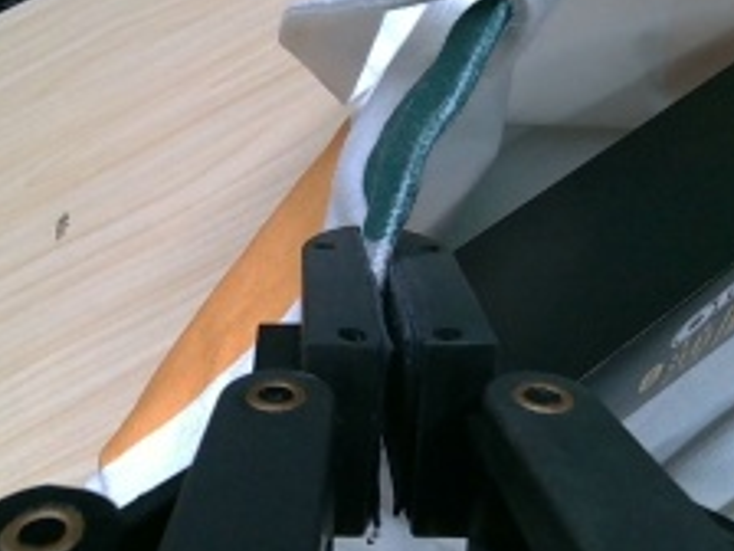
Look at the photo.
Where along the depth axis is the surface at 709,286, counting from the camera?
Roughly 6.8 inches.

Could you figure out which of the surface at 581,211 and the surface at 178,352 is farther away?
The surface at 178,352.

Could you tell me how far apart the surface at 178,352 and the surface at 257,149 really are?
Roughly 4.5 inches.

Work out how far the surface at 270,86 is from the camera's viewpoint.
Roughly 13.4 inches.

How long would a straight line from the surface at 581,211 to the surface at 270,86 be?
Roughly 7.7 inches.

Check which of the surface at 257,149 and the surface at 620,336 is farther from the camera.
The surface at 257,149.

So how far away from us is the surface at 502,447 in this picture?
Roughly 2.8 inches.

